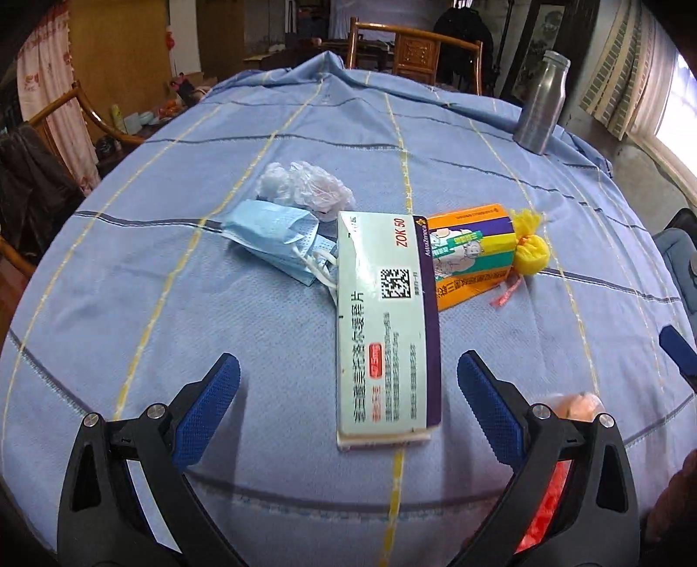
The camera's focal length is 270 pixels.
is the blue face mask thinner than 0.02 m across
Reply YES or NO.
NO
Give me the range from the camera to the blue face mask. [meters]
0.144
